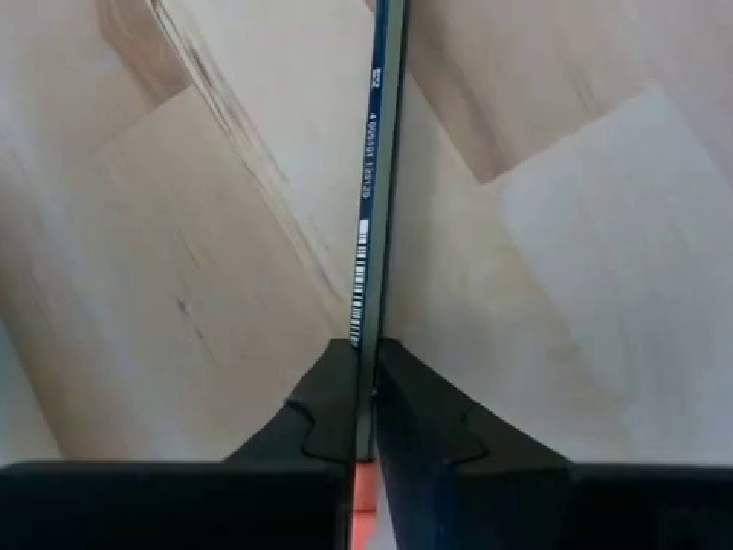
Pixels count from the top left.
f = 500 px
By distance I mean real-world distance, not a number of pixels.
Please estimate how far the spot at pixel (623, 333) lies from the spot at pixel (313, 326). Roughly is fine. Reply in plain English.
Around 6 cm, point to point.

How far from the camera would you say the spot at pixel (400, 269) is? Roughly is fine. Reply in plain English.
Around 10 cm.

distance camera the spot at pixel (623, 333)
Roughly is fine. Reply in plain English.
The depth is 10 cm.

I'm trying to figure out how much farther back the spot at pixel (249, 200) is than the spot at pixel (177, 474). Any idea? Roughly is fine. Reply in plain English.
My estimate is 7 cm.

